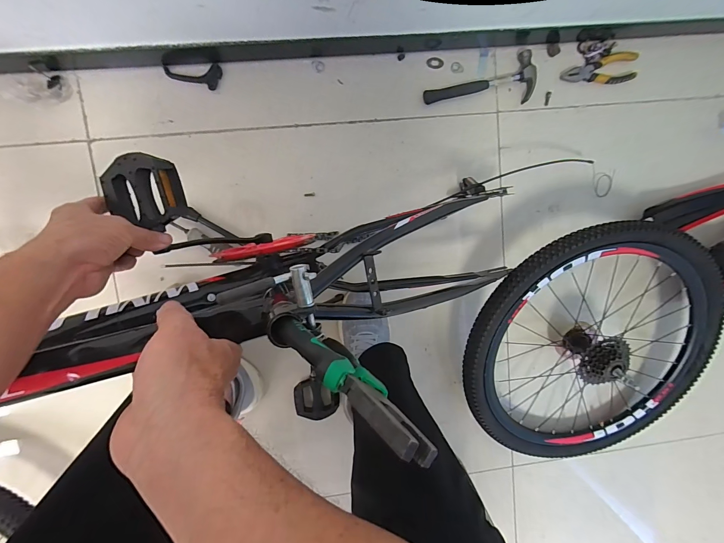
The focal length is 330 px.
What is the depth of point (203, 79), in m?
0.601
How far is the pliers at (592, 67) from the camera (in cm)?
65.4
